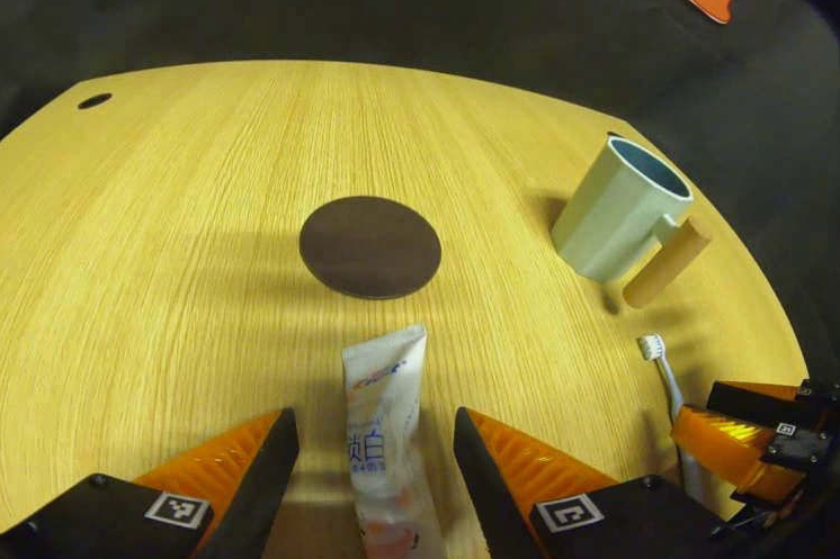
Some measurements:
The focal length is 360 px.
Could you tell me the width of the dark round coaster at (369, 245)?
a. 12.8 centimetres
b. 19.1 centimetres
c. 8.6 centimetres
c
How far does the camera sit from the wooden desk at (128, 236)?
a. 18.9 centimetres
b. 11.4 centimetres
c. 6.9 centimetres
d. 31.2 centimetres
a
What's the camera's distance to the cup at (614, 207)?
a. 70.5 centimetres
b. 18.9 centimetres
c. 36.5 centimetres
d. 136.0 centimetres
b
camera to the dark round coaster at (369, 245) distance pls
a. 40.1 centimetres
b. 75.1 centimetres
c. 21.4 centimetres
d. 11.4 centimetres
c
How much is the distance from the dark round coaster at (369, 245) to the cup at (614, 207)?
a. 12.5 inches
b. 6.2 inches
b
